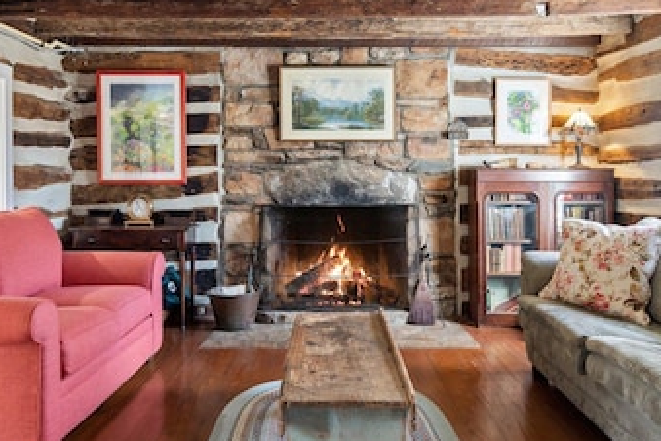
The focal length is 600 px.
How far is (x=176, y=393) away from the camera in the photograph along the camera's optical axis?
3443mm

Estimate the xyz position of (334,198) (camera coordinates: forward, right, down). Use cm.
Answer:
(503, 4, -19)

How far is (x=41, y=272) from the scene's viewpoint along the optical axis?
145 inches

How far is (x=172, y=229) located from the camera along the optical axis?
4706 millimetres

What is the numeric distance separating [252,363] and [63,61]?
3043mm

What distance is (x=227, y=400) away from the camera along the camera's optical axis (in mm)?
3303

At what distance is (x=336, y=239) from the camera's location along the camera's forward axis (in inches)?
203

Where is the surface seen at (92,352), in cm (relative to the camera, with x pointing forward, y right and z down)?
(291, -110, 61)

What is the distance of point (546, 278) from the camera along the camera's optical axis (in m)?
3.61

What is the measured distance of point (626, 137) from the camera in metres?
4.58

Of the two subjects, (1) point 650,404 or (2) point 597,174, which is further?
(2) point 597,174

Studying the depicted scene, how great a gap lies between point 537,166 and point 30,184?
394 cm

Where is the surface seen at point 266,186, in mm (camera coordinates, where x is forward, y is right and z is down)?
(5098, -528, -293)

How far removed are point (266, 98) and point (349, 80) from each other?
0.72 m

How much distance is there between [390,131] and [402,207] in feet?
2.12

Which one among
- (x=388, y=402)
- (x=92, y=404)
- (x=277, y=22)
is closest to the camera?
(x=388, y=402)

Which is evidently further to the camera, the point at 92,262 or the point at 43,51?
the point at 43,51

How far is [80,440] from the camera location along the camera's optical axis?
289 cm

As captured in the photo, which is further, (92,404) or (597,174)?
(597,174)

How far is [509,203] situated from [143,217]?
9.62 ft

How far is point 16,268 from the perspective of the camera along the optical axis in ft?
11.4

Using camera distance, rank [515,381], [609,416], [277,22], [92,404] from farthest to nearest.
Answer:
[277,22], [515,381], [92,404], [609,416]

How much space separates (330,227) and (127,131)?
1.86 m
